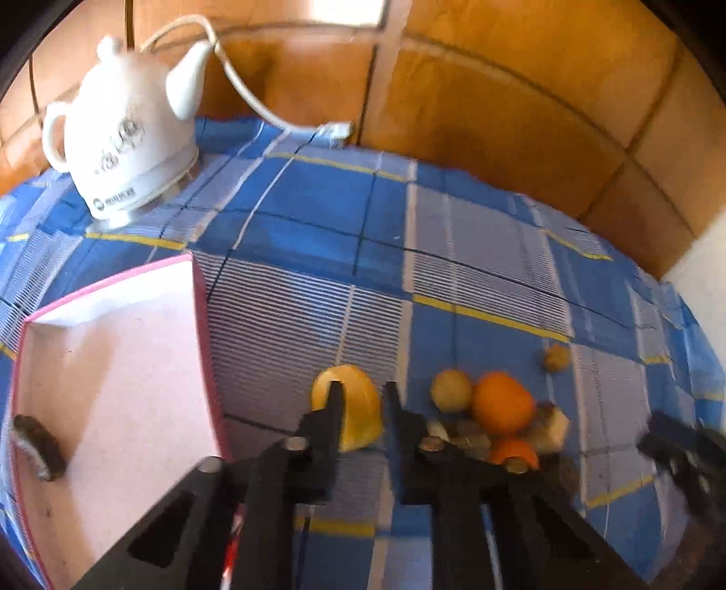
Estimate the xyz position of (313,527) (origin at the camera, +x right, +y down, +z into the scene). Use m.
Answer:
(-0.025, 0.111, 0.115)

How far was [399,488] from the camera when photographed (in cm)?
6.3

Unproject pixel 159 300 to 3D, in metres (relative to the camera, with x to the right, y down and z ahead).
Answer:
(-0.140, -0.011, 0.157)

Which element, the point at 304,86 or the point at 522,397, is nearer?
the point at 522,397

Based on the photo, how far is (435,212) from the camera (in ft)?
0.857

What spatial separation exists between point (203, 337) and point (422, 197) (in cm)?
24.4

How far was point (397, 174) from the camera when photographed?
285 mm

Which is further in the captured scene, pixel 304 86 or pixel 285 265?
pixel 304 86

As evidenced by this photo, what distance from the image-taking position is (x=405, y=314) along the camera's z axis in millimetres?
194

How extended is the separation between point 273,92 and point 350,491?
42.2 cm

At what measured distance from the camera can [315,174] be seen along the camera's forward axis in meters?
0.259

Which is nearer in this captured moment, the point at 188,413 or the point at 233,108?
the point at 188,413

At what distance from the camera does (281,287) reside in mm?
184

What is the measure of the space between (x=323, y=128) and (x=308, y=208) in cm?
14.5

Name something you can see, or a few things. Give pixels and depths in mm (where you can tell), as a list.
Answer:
- yellow fruit (360, 408): 107 mm
- white electric kettle (122, 153)
- pink-edged white tray (113, 363)

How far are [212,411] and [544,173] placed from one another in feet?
1.537

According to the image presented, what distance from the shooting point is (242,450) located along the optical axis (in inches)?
5.07

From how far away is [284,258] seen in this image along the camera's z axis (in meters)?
0.197
